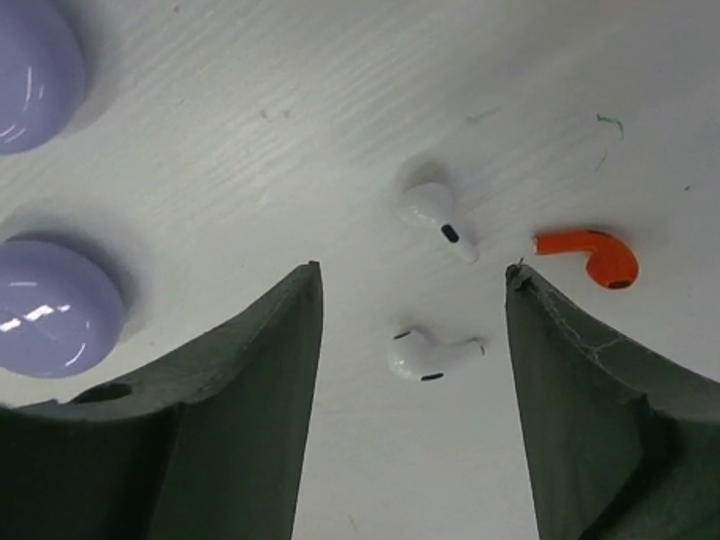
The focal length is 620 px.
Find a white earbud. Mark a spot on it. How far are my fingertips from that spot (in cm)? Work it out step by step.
Where the fingertips would meet: at (414, 276), depth ~ 14.9 cm
White earbud: at (416, 358), depth ~ 21.1 cm
Ahead = object depth - fingertip depth = 21.1 - 14.9 = 6.2 cm
Right of the fingertips ~ 0.0 cm
Down from the fingertips ~ 3.5 cm
Straight-line distance = sqrt(ahead**2 + right**2 + down**2) = sqrt(6.2**2 + 0.0**2 + 3.5**2) = 7.1 cm
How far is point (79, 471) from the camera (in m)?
0.047
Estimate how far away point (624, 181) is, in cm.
18.3
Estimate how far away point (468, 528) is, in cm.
27.7
